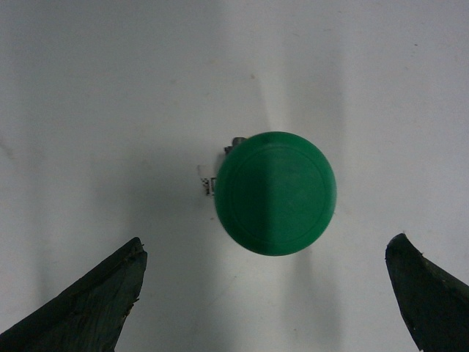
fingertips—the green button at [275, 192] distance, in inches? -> Looks like 0.9 in.
